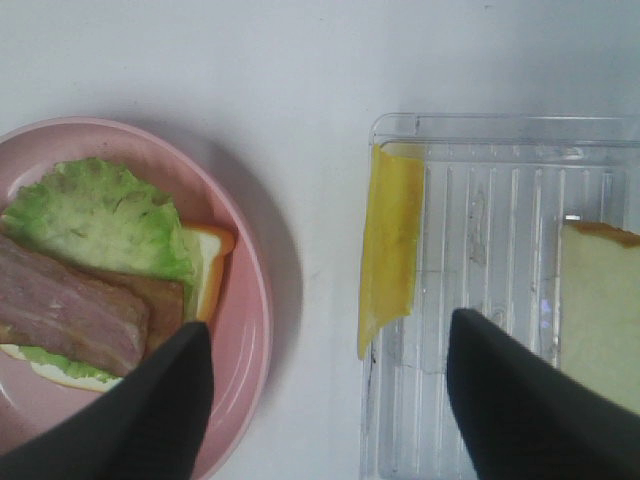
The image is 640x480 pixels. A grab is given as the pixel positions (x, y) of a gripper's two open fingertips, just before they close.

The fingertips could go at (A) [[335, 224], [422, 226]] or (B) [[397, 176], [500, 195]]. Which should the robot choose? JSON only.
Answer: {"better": "A", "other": "finger_hits_object"}

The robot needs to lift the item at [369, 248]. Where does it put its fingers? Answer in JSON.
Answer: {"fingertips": [[330, 217], [429, 232]]}

